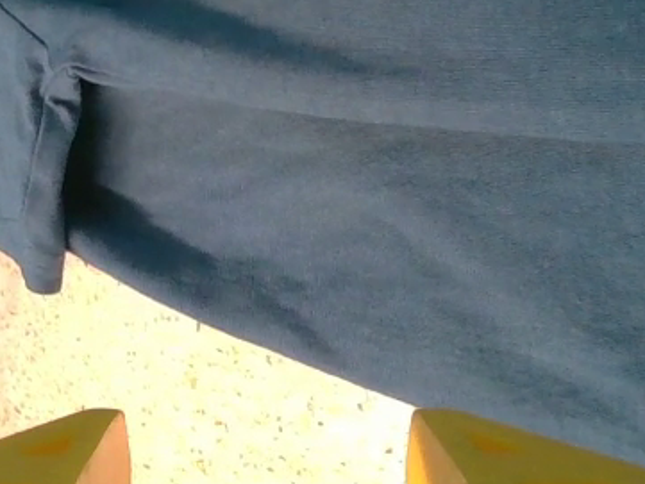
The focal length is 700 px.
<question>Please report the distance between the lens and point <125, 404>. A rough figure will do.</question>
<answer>31 cm</answer>
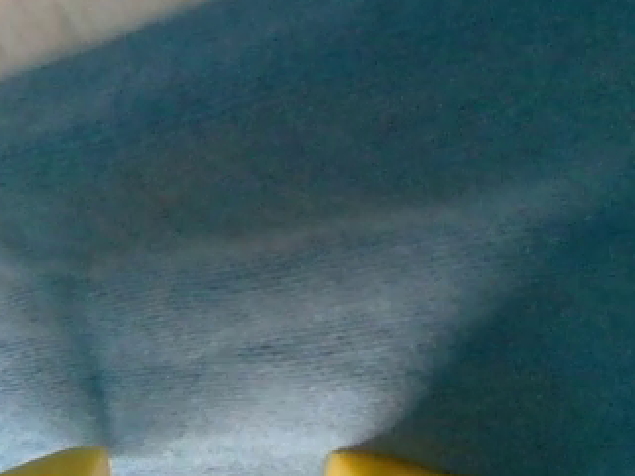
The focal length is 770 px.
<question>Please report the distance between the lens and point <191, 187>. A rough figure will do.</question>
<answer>8 cm</answer>
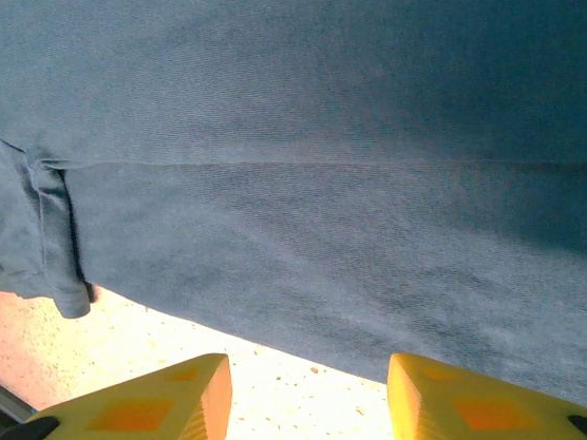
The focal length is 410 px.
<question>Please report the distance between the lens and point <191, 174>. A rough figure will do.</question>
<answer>17 cm</answer>
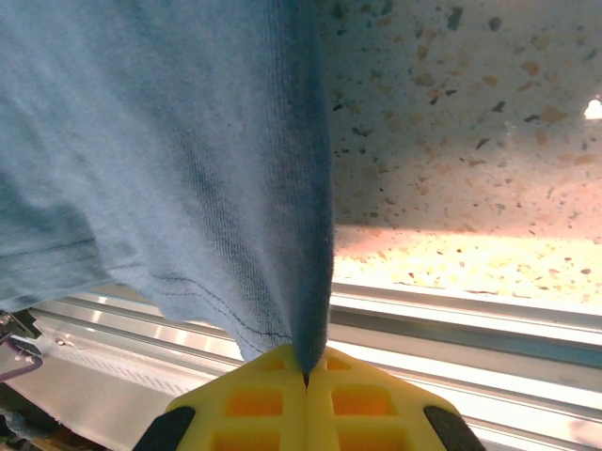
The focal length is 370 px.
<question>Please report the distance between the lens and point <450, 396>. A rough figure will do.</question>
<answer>16 cm</answer>
